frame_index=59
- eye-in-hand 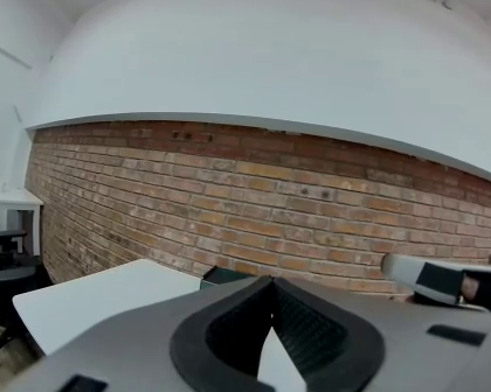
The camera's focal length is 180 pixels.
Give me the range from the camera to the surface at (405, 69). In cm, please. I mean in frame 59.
45.6

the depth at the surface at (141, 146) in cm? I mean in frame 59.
88.3

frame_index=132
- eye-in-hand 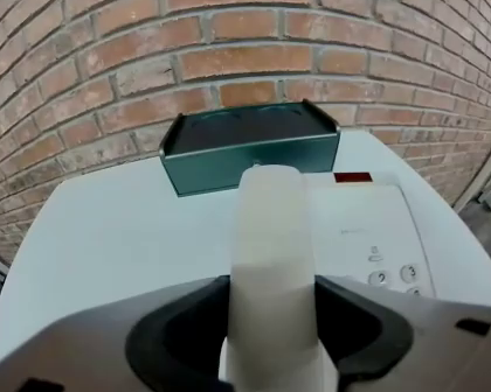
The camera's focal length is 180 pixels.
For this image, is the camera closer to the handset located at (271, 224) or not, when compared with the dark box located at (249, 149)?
Yep.

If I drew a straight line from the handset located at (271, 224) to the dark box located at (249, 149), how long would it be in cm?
13.8

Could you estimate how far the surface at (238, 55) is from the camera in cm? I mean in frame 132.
24.9

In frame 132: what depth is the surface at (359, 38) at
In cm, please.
21.9

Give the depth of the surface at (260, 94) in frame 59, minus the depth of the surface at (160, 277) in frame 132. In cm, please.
41.6

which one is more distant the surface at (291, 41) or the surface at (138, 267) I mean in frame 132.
surface at (291, 41)

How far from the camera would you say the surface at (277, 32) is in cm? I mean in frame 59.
60.3

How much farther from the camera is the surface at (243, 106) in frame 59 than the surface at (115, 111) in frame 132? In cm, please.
32.2

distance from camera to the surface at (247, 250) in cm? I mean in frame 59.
71.6

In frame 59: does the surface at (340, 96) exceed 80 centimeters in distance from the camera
Nope.

